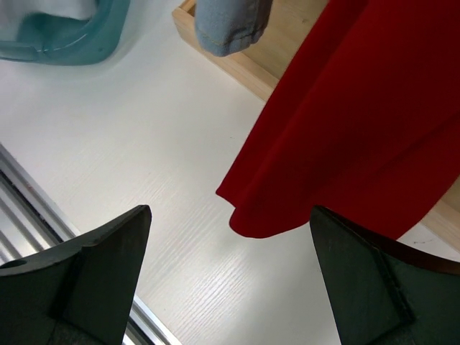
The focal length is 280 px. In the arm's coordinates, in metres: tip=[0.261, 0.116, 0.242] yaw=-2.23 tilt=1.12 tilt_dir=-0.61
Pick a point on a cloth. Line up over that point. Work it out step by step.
Cloth: pixel (228, 25)
Going straight down, the gripper lands at: (247, 232)
Gap right in the image ≈ 0.001 m
Gap up in the image ≈ 0.108 m
Image right, in the arm's axes = (cos(yaw), sin(yaw)) = (cos(-2.23), sin(-2.23)) = (-0.612, -0.790)
Image up, in the arm's axes = (-sin(yaw), cos(yaw)) = (0.790, -0.612)
Move = gap right × image right + gap up × image up = 0.001 × (-0.612, -0.790) + 0.108 × (0.790, -0.612) = (0.085, -0.067) m
Target = tip + move = (0.261, 0.116) + (0.085, -0.067) = (0.346, 0.049) m
Length of the move = √(0.085² + (-0.067)²) = 0.108 m
Lined up before moving (within 0.02 m)? 0.108 ≥ 0.02, so no
